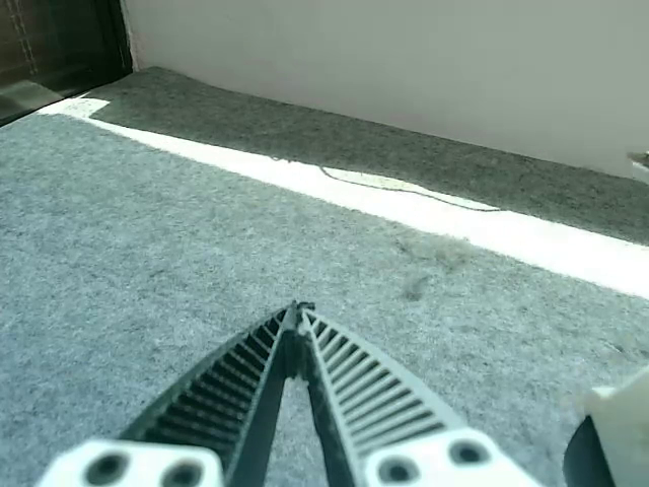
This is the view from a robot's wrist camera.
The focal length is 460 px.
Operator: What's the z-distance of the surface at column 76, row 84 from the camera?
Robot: 532mm.
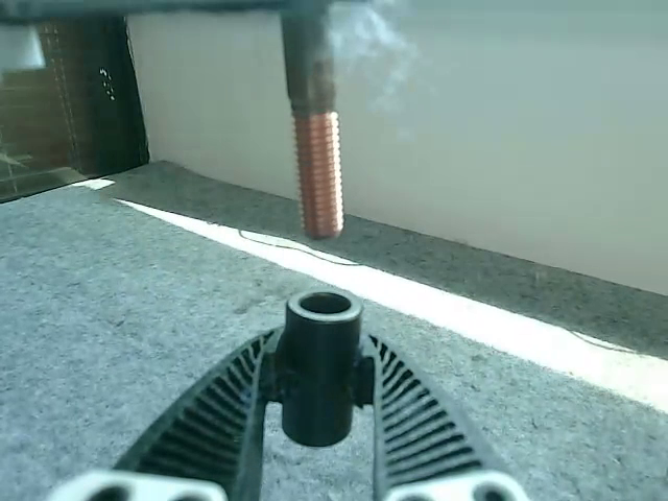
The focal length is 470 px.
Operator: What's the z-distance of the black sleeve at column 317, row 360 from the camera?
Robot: 113mm.
